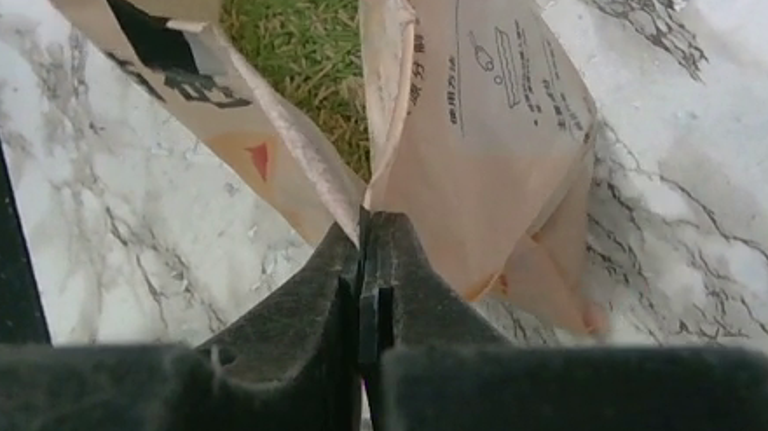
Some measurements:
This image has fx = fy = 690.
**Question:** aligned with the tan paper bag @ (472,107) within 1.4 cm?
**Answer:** Nope

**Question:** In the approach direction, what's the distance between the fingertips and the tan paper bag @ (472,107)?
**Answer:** Approx. 3.2 cm

